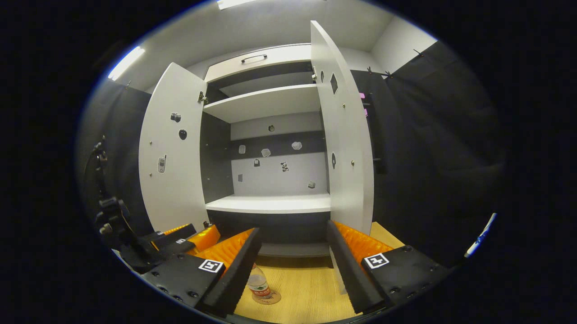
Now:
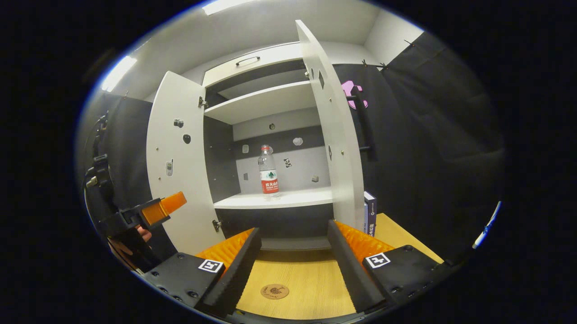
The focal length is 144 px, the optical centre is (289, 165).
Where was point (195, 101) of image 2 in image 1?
[195, 96]
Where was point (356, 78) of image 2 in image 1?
[360, 85]
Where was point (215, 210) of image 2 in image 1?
[207, 211]
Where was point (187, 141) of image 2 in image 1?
[183, 137]
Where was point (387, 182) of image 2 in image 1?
[383, 191]
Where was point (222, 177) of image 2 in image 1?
[216, 177]
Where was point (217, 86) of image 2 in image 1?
[219, 82]
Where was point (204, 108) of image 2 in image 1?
[204, 103]
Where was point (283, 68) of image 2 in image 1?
[289, 69]
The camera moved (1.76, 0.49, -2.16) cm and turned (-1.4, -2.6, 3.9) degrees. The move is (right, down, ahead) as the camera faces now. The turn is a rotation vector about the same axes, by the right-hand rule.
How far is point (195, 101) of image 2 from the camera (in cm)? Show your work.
Same point in image 1: (195, 96)
Lens distortion: too large to triangulate
Depth: about 47.3 cm
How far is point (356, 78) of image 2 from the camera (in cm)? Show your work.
Same point in image 1: (360, 85)
Lens distortion: too large to triangulate
Depth: about 88.2 cm
